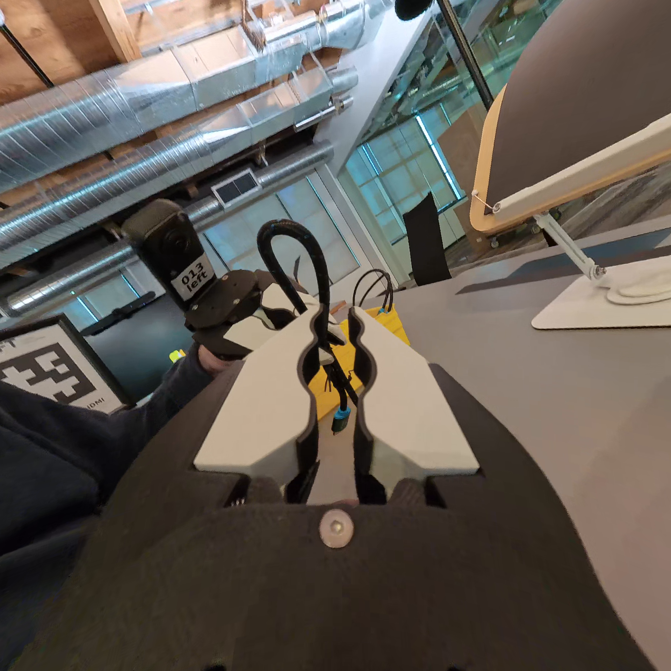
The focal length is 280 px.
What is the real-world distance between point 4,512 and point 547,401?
0.47 m

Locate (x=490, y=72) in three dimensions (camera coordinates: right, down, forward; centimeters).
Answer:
(205.5, -349.5, 374.1)

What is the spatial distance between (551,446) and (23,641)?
37.3 cm

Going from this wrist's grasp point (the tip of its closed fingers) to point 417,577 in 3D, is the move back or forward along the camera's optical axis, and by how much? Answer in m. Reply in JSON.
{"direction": "back", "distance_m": 0.108}

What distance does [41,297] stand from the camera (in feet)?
12.32

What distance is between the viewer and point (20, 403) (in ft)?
0.98

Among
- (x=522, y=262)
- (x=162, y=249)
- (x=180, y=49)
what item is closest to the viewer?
(x=162, y=249)

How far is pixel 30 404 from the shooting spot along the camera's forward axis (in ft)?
1.00

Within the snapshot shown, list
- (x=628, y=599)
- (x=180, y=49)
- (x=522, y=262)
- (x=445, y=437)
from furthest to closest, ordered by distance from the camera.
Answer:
1. (x=180, y=49)
2. (x=522, y=262)
3. (x=628, y=599)
4. (x=445, y=437)

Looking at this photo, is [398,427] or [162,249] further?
[162,249]

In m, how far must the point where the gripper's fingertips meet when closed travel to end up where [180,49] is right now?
3.35

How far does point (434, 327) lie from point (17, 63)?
11.704ft

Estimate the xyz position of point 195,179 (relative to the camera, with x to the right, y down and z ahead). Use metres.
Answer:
(-1.962, -2.187, 3.946)

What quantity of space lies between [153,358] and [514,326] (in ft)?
13.00

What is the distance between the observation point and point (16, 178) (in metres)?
2.15

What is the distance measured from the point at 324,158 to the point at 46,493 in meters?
5.67

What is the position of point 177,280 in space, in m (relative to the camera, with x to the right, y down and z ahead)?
(-0.132, -0.046, 0.235)

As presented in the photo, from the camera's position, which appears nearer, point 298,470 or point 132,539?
point 132,539

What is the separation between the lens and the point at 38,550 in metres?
0.20

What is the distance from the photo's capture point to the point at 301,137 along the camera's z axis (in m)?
4.97

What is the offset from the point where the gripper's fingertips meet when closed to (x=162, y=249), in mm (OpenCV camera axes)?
(-129, -49, 56)

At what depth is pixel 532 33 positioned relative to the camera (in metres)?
3.81

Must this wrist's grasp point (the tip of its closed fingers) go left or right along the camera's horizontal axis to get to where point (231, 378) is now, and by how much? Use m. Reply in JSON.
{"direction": "left", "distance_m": 0.033}

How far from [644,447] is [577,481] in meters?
0.05

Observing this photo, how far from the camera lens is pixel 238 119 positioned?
3064mm

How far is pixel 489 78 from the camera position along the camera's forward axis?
378.3 centimetres

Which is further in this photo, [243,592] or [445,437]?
[445,437]
